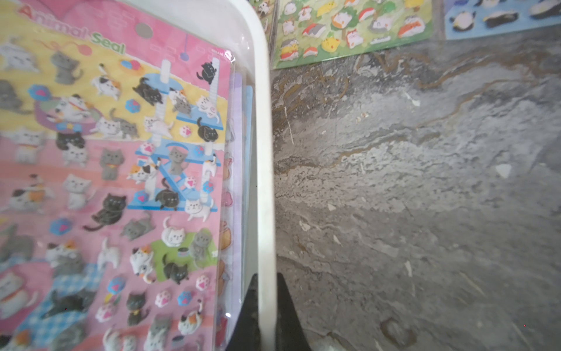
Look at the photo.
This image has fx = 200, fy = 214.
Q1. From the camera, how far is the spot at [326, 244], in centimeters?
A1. 11.6 cm

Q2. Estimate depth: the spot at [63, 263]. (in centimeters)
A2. 7.0 cm

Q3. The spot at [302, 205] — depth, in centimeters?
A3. 12.6 cm

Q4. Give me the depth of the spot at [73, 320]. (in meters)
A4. 0.070 m

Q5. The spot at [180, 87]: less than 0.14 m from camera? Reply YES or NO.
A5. YES

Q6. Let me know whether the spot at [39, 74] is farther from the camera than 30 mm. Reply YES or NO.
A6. YES

